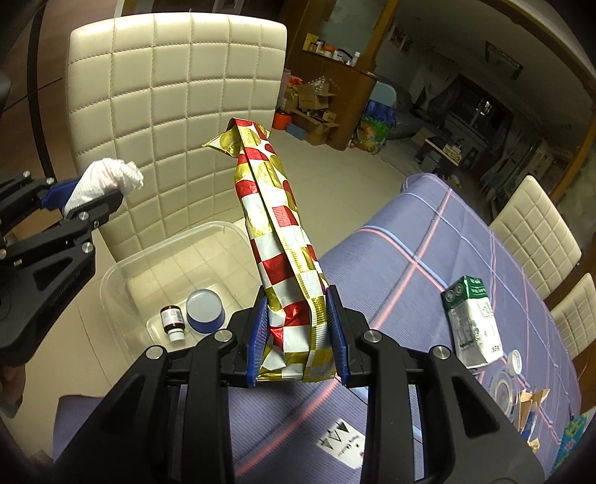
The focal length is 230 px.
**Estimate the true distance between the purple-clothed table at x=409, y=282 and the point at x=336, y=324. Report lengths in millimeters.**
about 178 mm

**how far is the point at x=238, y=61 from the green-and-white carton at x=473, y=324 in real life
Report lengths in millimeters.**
about 490 mm

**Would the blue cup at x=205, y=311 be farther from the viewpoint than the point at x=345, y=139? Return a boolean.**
false

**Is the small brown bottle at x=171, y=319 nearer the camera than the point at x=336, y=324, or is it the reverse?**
the point at x=336, y=324

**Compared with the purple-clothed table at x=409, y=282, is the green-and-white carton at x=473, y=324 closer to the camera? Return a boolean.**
true

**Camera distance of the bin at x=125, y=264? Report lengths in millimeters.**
about 280 mm

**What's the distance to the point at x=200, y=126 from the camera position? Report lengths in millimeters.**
about 336 mm

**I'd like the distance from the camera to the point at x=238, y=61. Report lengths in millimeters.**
about 294 mm

